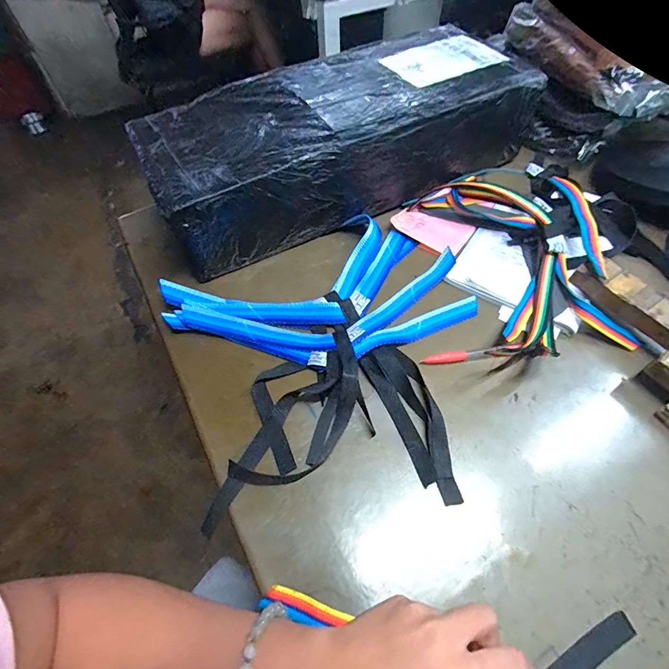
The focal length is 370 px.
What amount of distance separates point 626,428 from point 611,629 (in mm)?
164

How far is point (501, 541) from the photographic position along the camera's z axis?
305 millimetres

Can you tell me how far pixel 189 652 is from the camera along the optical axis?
24.1 cm

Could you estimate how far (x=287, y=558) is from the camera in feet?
1.00

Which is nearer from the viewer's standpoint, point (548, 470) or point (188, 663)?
point (188, 663)

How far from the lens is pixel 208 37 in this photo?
66.64 inches

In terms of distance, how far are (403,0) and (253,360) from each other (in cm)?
135.1

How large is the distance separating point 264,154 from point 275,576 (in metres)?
0.41

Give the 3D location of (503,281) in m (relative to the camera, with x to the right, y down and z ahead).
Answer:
(0.200, -0.063, 0.442)

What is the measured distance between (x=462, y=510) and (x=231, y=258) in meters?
0.37

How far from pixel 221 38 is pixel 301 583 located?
2.18m

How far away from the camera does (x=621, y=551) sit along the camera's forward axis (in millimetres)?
297

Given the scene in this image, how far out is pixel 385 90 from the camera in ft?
1.53

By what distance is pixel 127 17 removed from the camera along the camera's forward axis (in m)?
1.57

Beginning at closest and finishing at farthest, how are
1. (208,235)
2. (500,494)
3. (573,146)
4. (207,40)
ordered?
(500,494), (208,235), (573,146), (207,40)

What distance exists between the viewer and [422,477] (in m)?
0.33

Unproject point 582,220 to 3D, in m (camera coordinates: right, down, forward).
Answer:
(0.282, -0.130, 0.423)

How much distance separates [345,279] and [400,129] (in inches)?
7.23

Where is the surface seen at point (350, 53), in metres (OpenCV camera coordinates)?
(0.023, -0.396, 0.526)

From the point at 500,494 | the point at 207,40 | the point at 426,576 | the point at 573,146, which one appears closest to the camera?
the point at 426,576

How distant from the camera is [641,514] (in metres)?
0.31

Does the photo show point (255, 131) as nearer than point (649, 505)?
No
